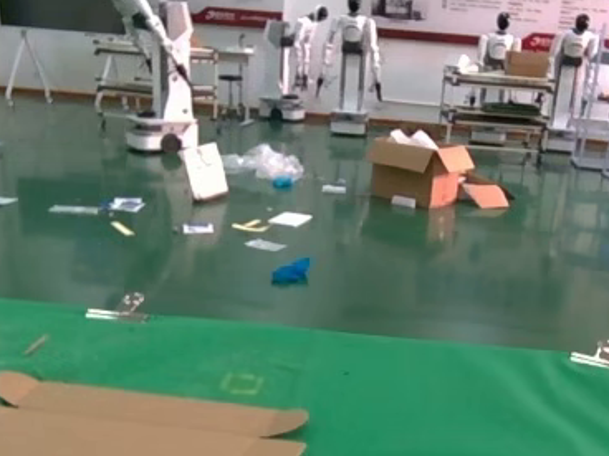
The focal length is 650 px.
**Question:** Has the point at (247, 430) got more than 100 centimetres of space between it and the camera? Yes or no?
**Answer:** No.

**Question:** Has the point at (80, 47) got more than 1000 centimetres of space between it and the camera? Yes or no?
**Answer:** No.

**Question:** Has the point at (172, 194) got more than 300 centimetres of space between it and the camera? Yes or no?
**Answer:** Yes.

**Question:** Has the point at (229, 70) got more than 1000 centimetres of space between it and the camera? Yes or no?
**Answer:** No.

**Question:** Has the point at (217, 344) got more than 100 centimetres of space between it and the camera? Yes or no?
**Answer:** No.

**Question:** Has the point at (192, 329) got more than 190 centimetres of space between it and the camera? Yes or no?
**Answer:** No.

